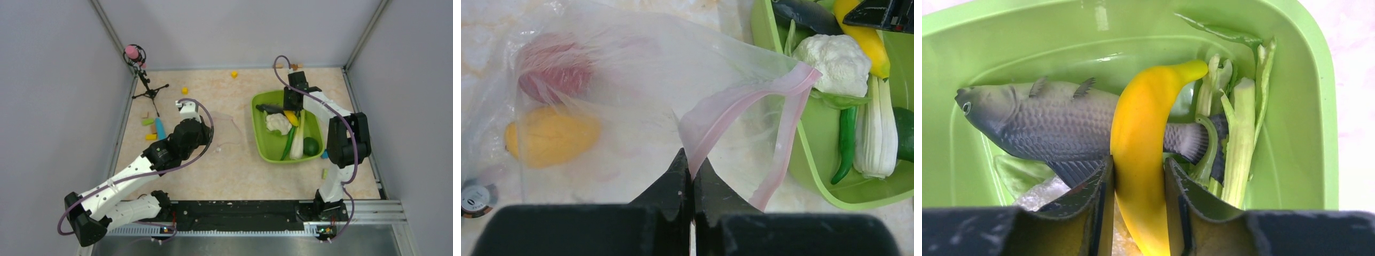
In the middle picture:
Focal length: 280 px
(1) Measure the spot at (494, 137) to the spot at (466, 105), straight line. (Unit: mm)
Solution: Roughly 45 mm
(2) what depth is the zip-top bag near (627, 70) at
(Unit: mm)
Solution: Roughly 334 mm
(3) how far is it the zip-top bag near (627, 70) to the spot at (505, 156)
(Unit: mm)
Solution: Roughly 165 mm
